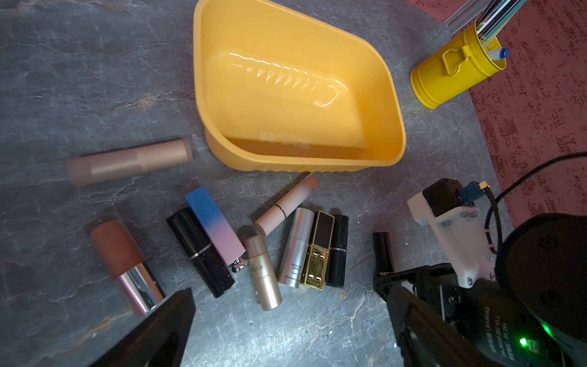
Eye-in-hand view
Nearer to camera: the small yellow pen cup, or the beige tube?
beige tube
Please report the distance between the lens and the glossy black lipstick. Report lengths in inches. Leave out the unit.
10.8
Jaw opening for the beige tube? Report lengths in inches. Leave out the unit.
0.8
